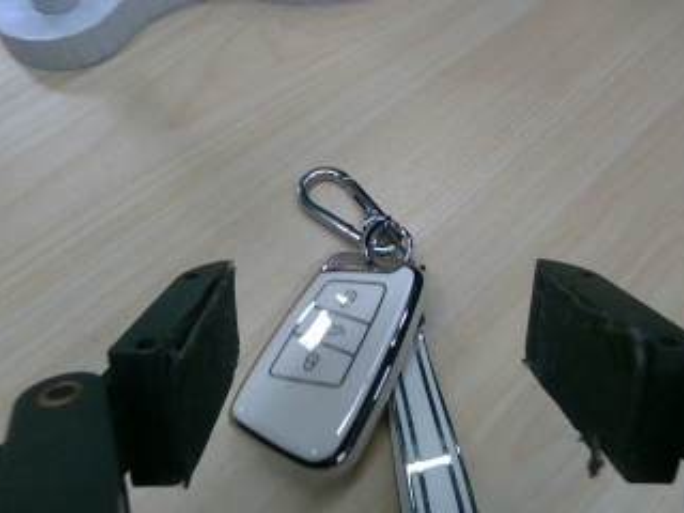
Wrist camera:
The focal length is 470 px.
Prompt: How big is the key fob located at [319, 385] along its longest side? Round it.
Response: 6cm.

